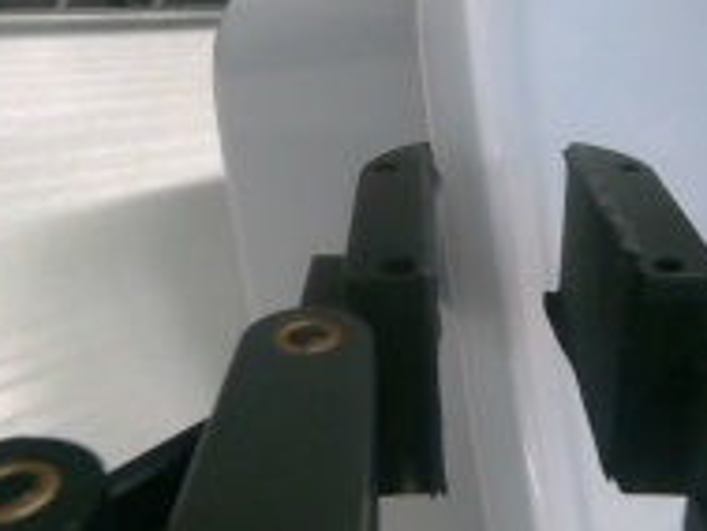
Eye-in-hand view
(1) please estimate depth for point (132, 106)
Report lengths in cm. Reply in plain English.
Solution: Estimated at 22.7 cm.
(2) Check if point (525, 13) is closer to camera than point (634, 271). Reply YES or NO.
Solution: NO
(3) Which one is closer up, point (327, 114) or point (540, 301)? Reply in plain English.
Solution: Point (540, 301) is the nearer one.
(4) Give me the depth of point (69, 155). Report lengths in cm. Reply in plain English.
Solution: About 20.9 cm.
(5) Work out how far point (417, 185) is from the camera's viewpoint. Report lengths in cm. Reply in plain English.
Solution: 10.0 cm or so.
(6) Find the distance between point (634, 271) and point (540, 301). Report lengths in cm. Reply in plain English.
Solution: They're about 4.0 cm apart.
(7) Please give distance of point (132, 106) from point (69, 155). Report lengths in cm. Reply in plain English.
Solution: Approximately 2.6 cm.
